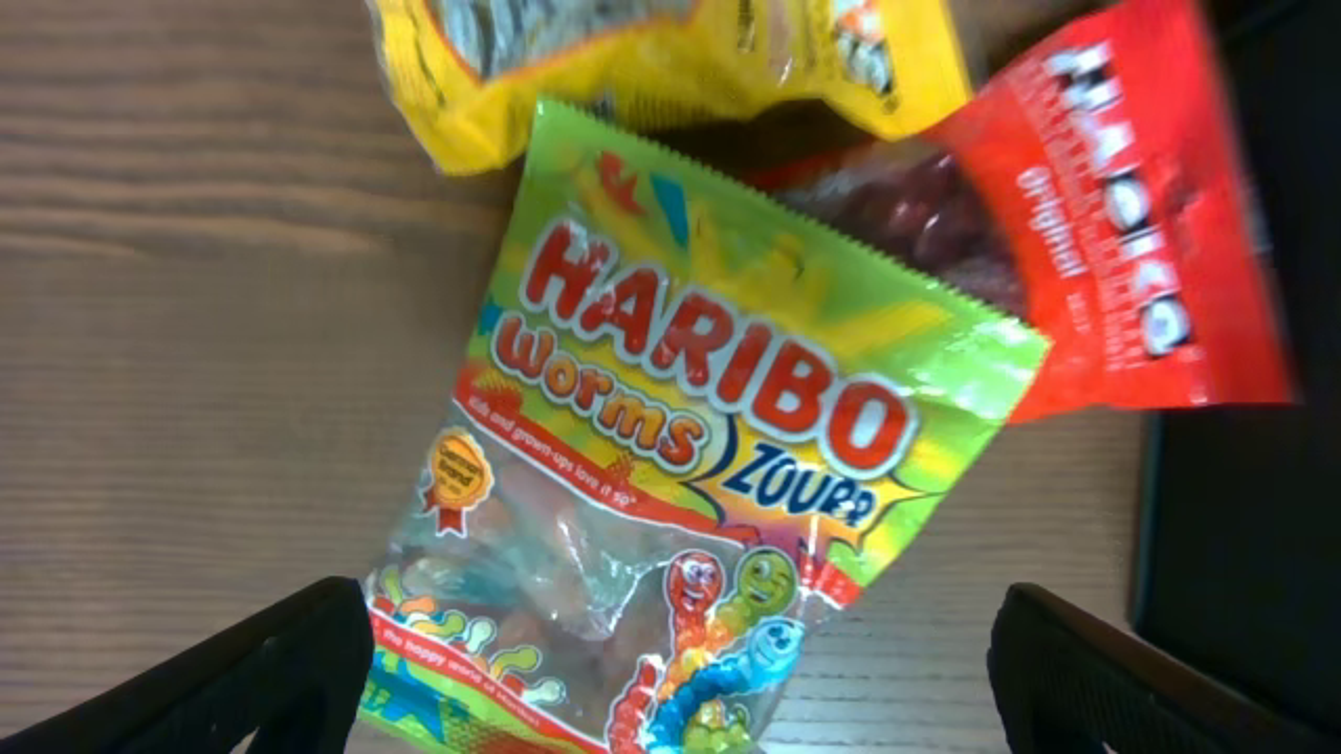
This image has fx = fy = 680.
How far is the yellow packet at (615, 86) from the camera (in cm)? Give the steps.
True size ≈ 15.2 cm
Edge pixels: (388, 86), (969, 86)
Size in the image = 969 − 388 = 581 px
Depth = focal length × true size ÷ size in the image = 680 × 15.2 ÷ 581 = 17.8 cm
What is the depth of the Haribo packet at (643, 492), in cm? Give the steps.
True size ≈ 12.4 cm
Edge pixels: (451, 404), (858, 592)
Size in the image = √((858 − 451)² + (592 − 404)²) = 448 px
Depth = focal length × true size ÷ size in the image = 680 × 12.4 ÷ 448 = 18.8 cm
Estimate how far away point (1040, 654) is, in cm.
8.3
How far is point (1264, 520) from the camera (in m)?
0.182
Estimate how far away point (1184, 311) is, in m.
0.183
